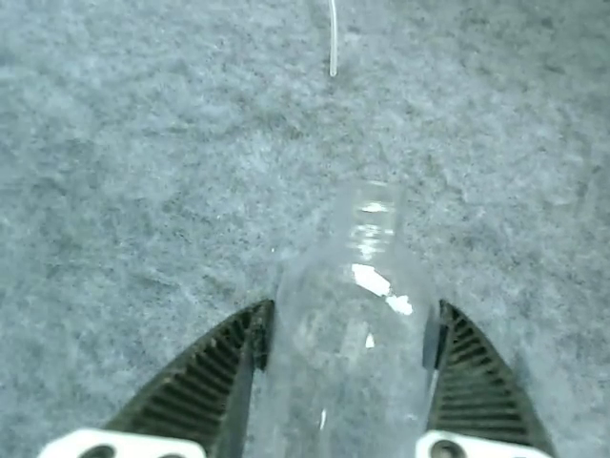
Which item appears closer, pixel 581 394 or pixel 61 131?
pixel 581 394

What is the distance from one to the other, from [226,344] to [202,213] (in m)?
0.075

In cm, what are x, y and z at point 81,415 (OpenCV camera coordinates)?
(-7.5, 6.0, 13.8)

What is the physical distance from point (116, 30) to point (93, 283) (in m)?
0.118

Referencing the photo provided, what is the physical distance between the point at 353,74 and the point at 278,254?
90 millimetres

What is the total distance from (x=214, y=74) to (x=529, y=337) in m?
0.164

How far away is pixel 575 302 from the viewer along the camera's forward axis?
158 mm

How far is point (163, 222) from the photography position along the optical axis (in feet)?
0.535

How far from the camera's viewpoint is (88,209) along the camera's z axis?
0.164 meters

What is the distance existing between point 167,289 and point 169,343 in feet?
0.063

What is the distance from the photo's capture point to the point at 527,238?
167mm

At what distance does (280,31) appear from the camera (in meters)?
0.200

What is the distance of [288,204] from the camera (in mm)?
168

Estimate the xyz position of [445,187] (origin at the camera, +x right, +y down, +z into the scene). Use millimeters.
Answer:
(52, -17, 174)

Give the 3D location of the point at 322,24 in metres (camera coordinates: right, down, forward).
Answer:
(0.003, -0.096, 0.202)

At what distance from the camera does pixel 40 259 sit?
0.156 meters

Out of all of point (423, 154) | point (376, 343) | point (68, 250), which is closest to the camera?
point (376, 343)

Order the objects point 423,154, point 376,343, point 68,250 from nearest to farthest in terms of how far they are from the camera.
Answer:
point 376,343, point 68,250, point 423,154

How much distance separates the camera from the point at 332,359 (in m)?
0.135

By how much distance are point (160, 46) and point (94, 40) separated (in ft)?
0.097

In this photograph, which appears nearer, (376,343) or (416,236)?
(376,343)

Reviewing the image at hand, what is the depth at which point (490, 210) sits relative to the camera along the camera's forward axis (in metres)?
0.171

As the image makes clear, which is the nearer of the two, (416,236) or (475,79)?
(416,236)
